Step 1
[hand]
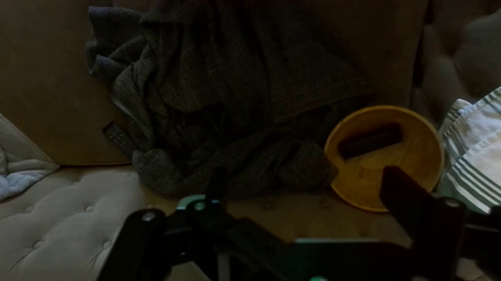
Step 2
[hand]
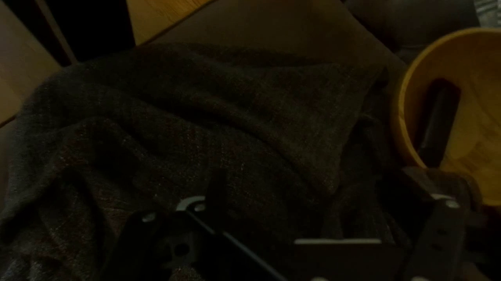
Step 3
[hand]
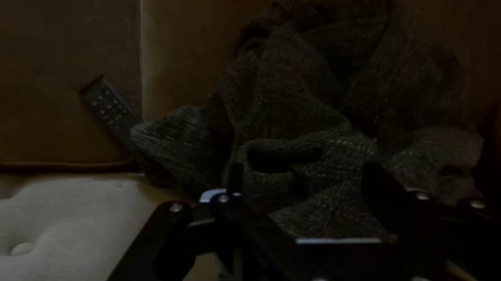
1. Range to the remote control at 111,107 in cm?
Close to 42.5 centimetres.
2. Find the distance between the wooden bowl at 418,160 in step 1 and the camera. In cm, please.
The camera is 73.8 centimetres from the wooden bowl at 418,160 in step 1.
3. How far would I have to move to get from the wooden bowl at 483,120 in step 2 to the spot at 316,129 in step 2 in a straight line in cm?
34.9 centimetres
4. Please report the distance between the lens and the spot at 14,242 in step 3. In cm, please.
Somewhere near 35.0 centimetres.
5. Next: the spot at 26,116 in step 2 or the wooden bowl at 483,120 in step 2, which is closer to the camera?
Closer: the spot at 26,116 in step 2
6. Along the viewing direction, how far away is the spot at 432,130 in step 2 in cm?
Somewhere near 51.2 centimetres.
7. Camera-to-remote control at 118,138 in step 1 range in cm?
It's roughly 81.7 centimetres from the lens.
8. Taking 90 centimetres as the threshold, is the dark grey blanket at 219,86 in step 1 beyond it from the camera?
no
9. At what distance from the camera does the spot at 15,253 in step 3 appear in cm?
The depth is 33.8 centimetres.
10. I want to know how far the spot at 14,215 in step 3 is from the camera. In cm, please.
38.5 centimetres from the camera.
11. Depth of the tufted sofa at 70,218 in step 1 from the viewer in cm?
The depth is 75.7 centimetres.
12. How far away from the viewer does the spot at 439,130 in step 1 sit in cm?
The depth is 67.3 centimetres.
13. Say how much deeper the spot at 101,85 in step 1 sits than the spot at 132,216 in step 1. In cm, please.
by 65.7 centimetres
